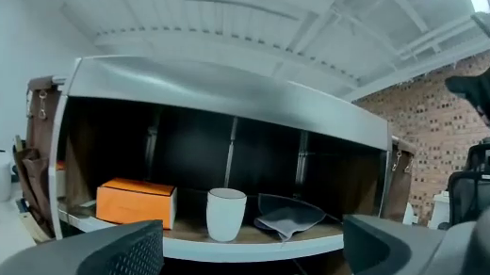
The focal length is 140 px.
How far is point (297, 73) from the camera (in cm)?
300.5
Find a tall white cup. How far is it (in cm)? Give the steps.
Location: (226, 213)
Opposite edges: (206, 213), (243, 217)
Size in pixels = sqrt((243 - 206)^2 + (217 - 213)^2) = 37 px
Actual size: about 7.0 cm
Depth = focal length * actual size / size in pixels = 140 * 7.0 / 37 = 26.5 cm
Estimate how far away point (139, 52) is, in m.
2.337
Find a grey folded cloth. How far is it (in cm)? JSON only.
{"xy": [289, 216], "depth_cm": 37.1}
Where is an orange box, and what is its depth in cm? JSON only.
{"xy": [136, 201], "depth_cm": 21.8}
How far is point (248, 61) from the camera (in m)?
2.809
